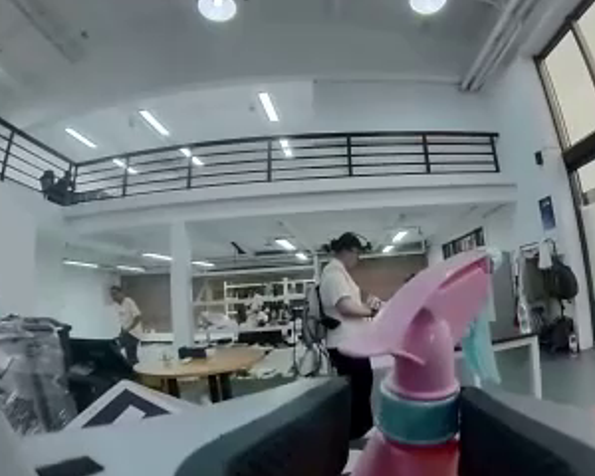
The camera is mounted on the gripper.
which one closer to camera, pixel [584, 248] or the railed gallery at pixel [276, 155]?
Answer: Pixel [584, 248].
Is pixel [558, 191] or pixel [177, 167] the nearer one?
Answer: Pixel [558, 191].
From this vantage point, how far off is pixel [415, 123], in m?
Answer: 4.34 meters.
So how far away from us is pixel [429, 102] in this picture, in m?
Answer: 4.40 meters.
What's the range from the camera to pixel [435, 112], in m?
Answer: 4.33 meters.
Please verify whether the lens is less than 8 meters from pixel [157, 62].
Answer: Yes.
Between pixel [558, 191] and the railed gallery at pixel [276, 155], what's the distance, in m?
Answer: 4.02 meters.
